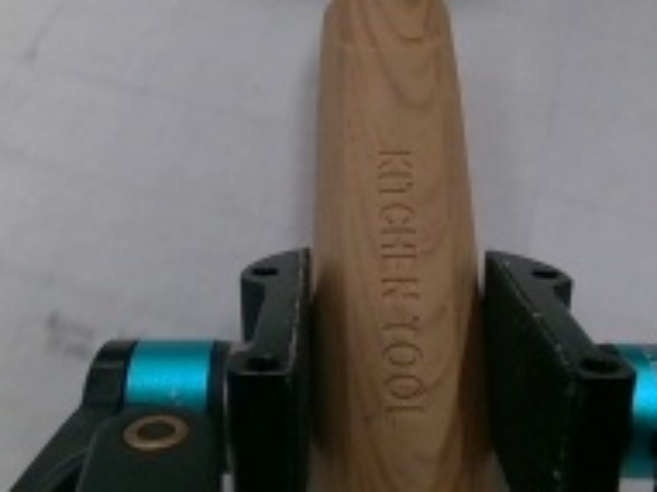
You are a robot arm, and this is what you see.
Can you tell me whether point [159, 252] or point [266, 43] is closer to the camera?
point [159, 252]
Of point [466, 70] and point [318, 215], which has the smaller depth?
point [318, 215]
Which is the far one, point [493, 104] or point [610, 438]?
point [493, 104]
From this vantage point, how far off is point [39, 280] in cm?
approximately 11.8 cm
